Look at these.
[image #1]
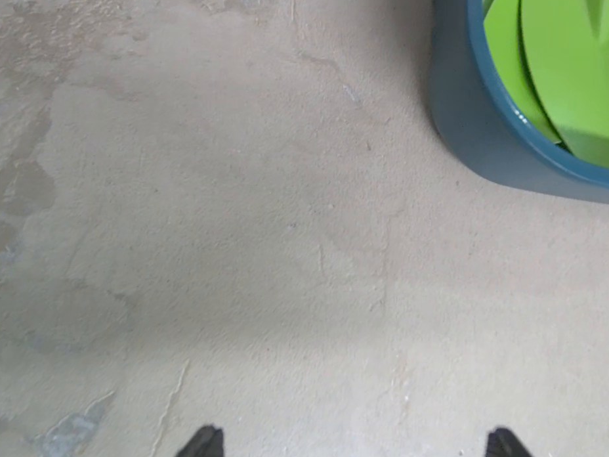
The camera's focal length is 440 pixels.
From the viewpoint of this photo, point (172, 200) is 17.9 centimeters away.
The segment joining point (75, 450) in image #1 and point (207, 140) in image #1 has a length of 11.2 centimeters.
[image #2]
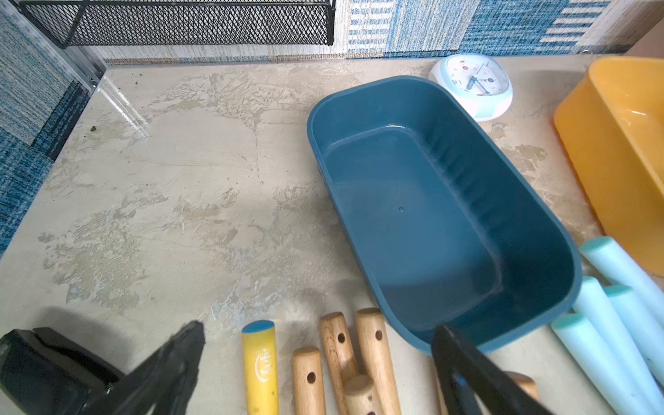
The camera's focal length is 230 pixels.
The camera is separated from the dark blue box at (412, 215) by 25.9 centimeters.
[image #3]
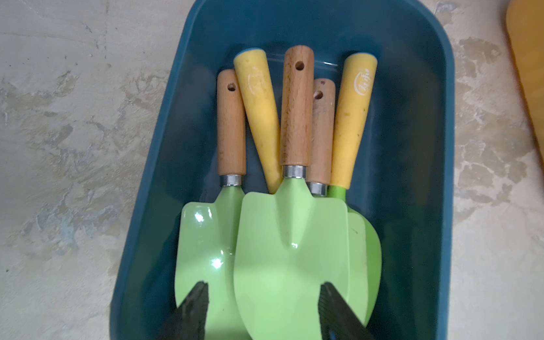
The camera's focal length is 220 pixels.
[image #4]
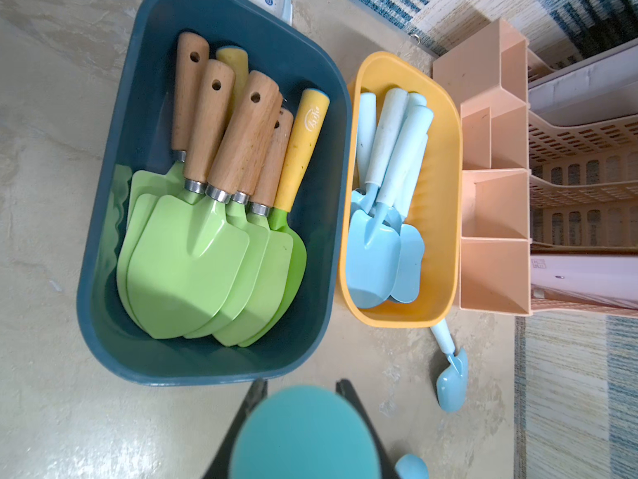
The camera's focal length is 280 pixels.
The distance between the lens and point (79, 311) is 13.8 centimeters.
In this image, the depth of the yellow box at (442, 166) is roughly 33.5 centimeters.
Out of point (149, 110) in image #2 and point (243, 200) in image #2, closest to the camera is point (243, 200) in image #2.
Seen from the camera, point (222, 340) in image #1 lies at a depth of 17.4 centimeters.
